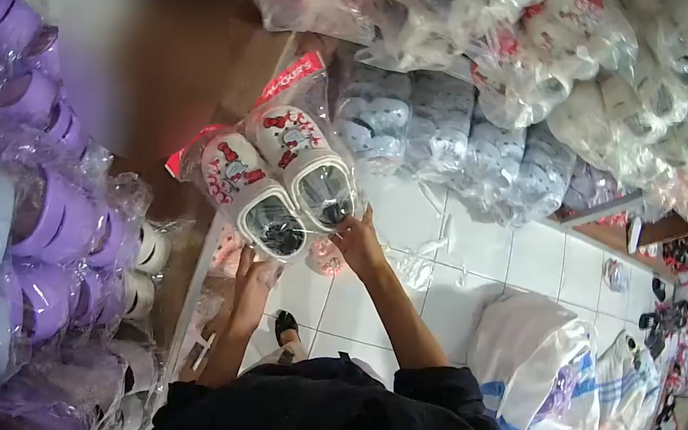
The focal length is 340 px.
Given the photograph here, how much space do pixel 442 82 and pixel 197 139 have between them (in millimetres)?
891

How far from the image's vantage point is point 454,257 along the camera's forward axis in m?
1.382

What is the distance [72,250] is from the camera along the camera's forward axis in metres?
0.216

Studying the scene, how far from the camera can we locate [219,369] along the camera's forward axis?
1.325ft

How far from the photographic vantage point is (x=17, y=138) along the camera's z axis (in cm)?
25.8

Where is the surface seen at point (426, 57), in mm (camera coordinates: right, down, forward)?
(177, -315, 616)

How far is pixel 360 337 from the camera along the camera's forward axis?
1238mm

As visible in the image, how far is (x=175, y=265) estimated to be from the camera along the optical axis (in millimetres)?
486

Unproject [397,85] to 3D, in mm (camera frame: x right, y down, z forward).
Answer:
(185, -420, 1038)

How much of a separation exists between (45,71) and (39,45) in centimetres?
4.1

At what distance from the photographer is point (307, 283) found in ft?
4.205

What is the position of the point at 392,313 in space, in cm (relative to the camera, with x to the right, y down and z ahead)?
(7.1, 13.5, 45.1)

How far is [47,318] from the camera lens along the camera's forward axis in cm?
19.4

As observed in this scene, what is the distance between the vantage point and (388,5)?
51.9 cm

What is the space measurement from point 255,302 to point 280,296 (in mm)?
842

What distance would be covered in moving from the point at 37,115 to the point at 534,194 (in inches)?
53.40

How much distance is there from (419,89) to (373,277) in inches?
31.66
